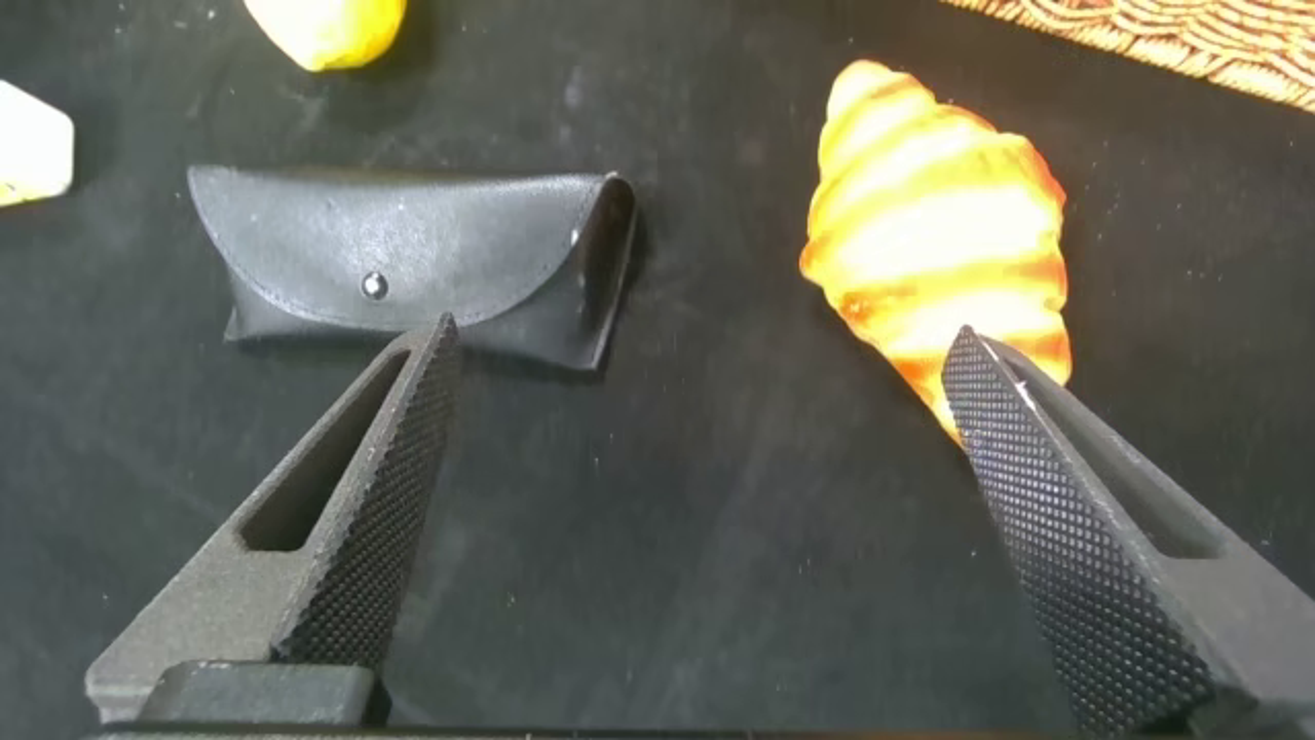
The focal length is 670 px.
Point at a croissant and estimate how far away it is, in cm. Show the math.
Location: (933, 257)
Opposite edges: (829, 118), (1070, 374)
Size in the image = sqrt((1070 - 829)^2 + (374 - 118)^2) = 352 px
True size: about 11.7 cm
Distance = focal length * true size / size in the image = 670 * 11.7 / 352 = 22.3 cm
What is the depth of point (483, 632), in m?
0.250
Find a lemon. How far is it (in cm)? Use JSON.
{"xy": [331, 31], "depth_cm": 26.5}
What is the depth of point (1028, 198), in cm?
20.3
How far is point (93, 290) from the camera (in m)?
0.302
